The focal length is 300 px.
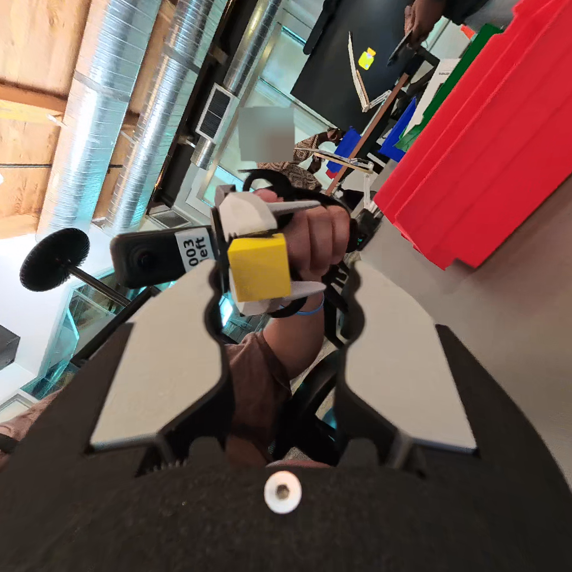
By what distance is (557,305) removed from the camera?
0.656ft

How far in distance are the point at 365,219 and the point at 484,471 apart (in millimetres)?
979

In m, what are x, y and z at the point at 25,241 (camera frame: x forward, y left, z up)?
(3.033, 2.641, 0.454)

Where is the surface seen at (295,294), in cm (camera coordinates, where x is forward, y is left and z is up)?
(18.1, -0.6, -0.5)

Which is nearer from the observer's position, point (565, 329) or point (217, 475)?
point (217, 475)

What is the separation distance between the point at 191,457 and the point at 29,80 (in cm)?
364.5

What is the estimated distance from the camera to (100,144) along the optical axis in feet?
9.043

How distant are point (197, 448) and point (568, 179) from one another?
0.357m

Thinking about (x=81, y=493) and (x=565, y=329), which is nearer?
(x=81, y=493)

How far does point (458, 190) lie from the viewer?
0.270 m

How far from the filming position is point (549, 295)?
0.690 feet

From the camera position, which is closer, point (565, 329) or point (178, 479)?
point (178, 479)

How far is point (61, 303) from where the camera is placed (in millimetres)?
3003

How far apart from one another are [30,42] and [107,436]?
3545 millimetres

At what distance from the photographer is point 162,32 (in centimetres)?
322.6

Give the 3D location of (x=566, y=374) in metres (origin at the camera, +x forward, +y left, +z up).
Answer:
(0.170, -0.159, -0.050)

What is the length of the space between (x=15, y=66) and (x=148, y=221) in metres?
2.323

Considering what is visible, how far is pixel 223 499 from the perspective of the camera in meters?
0.048

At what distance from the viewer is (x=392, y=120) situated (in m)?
1.827

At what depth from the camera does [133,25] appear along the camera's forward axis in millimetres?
2316

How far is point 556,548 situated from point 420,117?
1.149 meters
